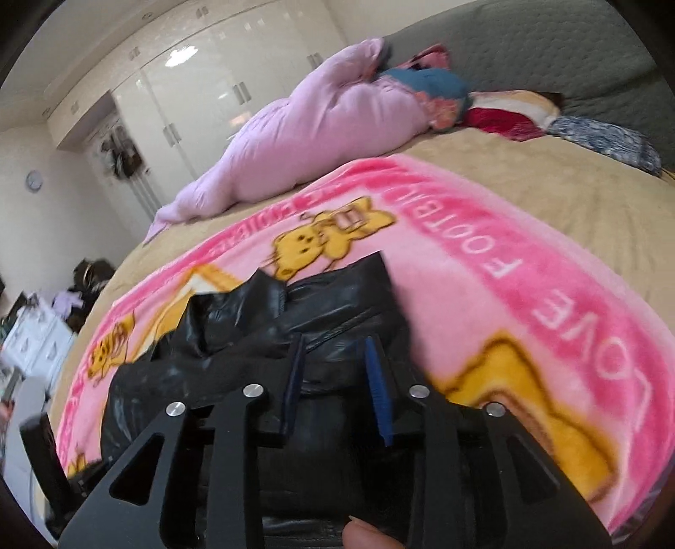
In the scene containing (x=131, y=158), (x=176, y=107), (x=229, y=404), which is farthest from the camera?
(x=131, y=158)

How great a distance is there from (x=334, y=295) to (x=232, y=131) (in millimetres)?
2534

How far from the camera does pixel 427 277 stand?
262 millimetres

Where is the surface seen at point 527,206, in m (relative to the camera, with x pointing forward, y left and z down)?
(0.295, -0.283, -0.105)

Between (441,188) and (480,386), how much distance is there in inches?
13.24

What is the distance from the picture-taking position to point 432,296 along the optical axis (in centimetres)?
24.0

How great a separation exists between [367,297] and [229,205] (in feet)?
2.772

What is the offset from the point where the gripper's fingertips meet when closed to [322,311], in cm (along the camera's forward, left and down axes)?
(9.5, 1.2, -0.7)

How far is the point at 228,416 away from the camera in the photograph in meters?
0.063

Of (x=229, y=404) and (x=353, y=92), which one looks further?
(x=353, y=92)

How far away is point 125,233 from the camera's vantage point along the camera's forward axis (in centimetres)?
256.8

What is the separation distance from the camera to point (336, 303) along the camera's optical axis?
224 mm

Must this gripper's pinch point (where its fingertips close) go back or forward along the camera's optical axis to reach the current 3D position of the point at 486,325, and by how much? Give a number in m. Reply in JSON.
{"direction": "forward", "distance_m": 0.062}

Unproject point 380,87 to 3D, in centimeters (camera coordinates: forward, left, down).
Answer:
(67.3, -14.7, -62.2)

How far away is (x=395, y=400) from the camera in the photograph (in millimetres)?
73

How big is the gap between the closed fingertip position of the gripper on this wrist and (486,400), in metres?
0.118

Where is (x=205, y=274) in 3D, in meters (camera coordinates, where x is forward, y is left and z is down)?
(0.493, 0.271, -0.006)

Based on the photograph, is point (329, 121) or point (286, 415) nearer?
point (286, 415)

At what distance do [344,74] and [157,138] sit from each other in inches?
89.07

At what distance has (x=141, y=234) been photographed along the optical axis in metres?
2.748

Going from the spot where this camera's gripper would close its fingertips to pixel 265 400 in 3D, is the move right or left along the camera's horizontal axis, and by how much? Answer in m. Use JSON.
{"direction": "left", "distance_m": 0.023}

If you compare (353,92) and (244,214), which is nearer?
(353,92)

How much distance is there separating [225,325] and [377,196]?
0.333 meters

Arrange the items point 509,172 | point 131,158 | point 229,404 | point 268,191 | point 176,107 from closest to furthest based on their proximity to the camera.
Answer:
point 229,404, point 509,172, point 268,191, point 176,107, point 131,158

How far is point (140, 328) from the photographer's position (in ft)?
1.445

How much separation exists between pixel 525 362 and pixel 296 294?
0.816 feet

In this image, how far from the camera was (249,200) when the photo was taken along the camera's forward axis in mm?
832
